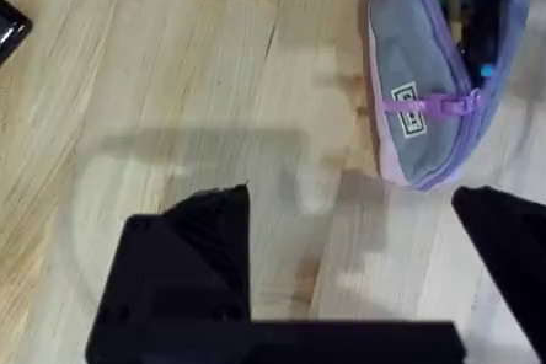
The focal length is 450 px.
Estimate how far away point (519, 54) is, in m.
0.403
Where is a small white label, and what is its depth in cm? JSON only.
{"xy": [403, 94], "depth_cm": 33.6}
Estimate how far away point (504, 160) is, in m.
0.397
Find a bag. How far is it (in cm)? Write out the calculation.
Location: (433, 111)
Endpoints: (369, 47), (503, 92)
Span in the image = √((503 − 369)² + (92 − 47)²) = 141 px
Real span ≈ 10.5 cm
Depth = focal length × real span ÷ span in the image = 450 × 10.5 ÷ 141 = 33.5 cm
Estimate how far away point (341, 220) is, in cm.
38.8
